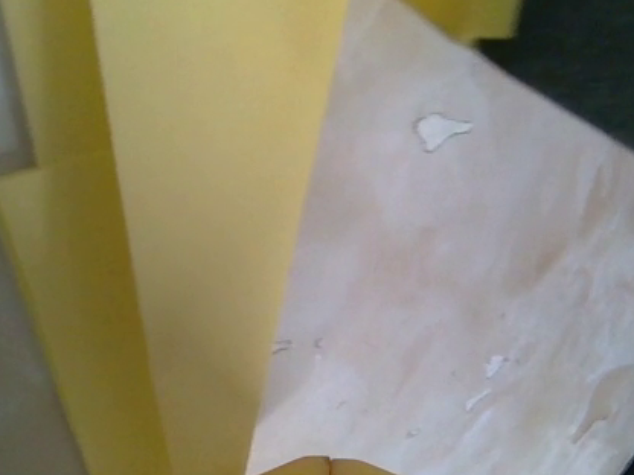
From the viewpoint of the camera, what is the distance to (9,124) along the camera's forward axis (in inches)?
2.53

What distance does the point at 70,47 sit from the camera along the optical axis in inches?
2.55

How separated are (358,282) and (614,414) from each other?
7.41 inches

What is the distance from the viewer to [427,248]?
0.394 ft

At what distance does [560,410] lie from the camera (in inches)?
7.78

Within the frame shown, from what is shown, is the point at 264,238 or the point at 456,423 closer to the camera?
the point at 264,238

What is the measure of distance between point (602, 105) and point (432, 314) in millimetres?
77

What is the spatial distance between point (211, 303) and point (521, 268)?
9.2cm

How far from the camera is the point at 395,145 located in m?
0.10

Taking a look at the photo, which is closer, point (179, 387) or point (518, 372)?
point (179, 387)

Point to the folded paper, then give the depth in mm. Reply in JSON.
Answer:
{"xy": [198, 174], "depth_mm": 78}

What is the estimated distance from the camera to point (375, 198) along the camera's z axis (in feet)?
0.35

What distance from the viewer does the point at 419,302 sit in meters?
0.12

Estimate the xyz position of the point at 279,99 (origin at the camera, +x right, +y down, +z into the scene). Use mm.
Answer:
(-5, -19, 83)

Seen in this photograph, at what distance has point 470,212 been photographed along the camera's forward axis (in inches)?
4.98

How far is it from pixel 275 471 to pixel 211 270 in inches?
1.16

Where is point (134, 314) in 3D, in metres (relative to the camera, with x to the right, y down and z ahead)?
(-0.024, 0.010, 0.078)

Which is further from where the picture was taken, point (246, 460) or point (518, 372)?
point (518, 372)
